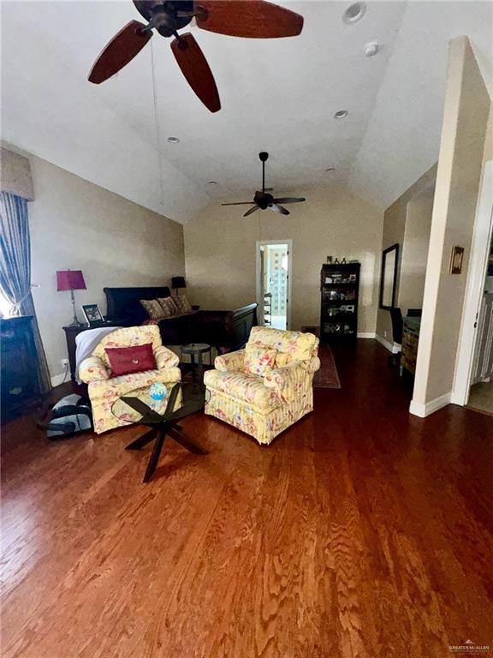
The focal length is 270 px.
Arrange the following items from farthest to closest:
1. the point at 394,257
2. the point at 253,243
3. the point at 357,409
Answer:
the point at 253,243
the point at 394,257
the point at 357,409

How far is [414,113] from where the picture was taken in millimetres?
3150

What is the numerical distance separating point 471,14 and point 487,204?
58.3 inches

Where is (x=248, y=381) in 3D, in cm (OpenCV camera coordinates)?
(2, 47, 243)

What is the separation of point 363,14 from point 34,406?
4.89 meters

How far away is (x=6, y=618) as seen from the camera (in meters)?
1.16

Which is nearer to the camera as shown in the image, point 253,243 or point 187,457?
point 187,457

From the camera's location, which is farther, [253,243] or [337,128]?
[253,243]

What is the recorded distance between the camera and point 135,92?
3066 mm

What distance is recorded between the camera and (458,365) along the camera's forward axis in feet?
9.89

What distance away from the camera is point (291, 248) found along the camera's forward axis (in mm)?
6859

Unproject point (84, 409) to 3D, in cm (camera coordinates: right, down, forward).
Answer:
(-158, 79, 267)

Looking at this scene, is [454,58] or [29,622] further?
[454,58]

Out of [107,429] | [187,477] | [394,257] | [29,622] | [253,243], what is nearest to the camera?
[29,622]

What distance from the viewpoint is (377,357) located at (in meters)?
4.97

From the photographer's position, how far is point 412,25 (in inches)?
91.1

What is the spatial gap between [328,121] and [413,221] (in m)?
2.24

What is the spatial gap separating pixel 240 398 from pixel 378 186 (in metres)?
5.11

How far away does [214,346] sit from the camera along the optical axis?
174 inches

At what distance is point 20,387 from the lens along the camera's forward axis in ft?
9.91

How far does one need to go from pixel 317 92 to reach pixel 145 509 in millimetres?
4300

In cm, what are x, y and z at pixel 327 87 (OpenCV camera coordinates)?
(89, -266, 303)

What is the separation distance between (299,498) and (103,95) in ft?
14.5
